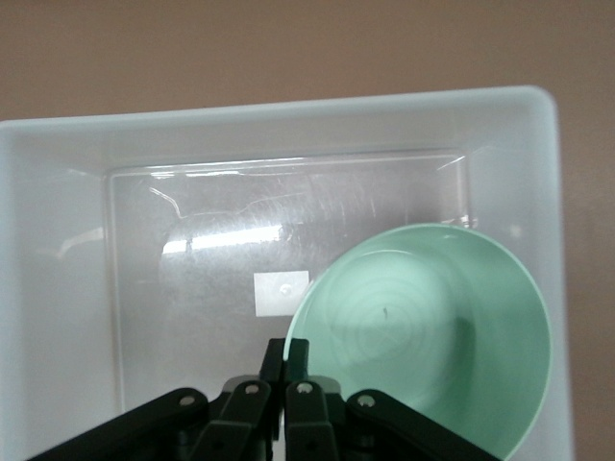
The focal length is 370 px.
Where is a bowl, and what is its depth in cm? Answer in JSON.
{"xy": [432, 327], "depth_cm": 20.2}
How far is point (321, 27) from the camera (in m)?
0.303
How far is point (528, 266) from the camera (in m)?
0.226
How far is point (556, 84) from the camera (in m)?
0.296
